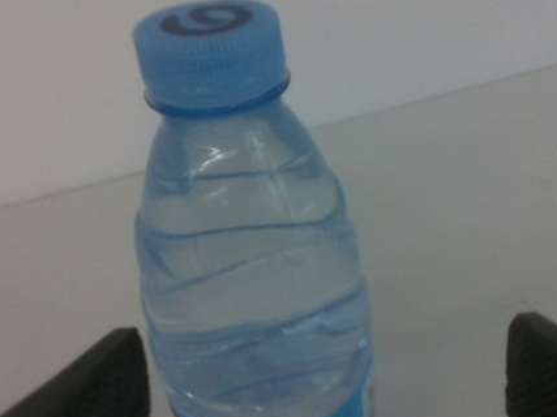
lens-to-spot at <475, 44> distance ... 45.2 centimetres
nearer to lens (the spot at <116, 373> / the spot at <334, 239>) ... the spot at <116, 373>
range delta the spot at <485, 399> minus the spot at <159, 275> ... -8.9 centimetres
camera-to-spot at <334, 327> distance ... 26.6 centimetres
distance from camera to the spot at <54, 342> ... 28.3 centimetres
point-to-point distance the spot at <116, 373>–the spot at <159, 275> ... 21.2 centimetres
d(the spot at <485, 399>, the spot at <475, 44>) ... 31.2 centimetres
